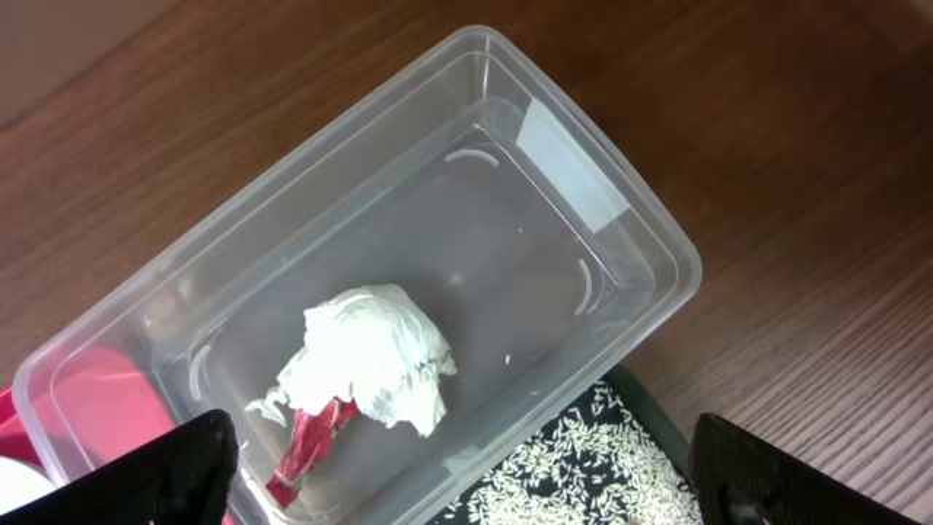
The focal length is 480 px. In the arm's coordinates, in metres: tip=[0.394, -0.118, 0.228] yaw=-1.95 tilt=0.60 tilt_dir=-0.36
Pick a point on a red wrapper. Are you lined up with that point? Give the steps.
Red wrapper: pixel (315, 429)
Going straight down, the gripper lands at: (468, 370)
Gap right in the picture ≈ -0.098 m
Gap up in the picture ≈ -0.036 m
Picture right, in the arm's axes = (cos(yaw), sin(yaw)) = (cos(-1.95), sin(-1.95)) = (-0.370, -0.929)
Picture up, in the arm's axes = (-sin(yaw), cos(yaw)) = (0.929, -0.370)
Move = gap right · picture right + gap up · picture up = -0.098 · (-0.370, -0.929) + (-0.036) · (0.929, -0.370) = (0.003, 0.104) m
New position = tip + move = (0.394, -0.118) + (0.003, 0.104) = (0.397, -0.014) m
Length of the move = √(0.003² + 0.104²) = 0.104 m
Lined up (within 0.02 m)? 0.104 ≥ 0.02, so no
